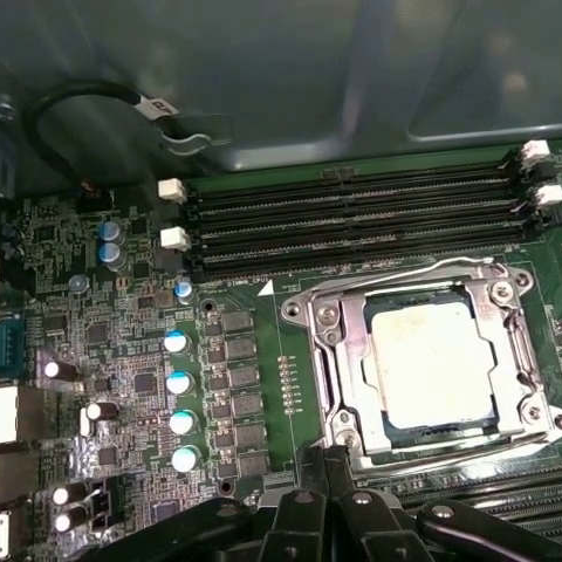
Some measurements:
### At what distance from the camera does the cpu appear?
0.172 m

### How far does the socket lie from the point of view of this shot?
0.177 m

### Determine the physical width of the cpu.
0.045 m

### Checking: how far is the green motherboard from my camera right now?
0.189 m

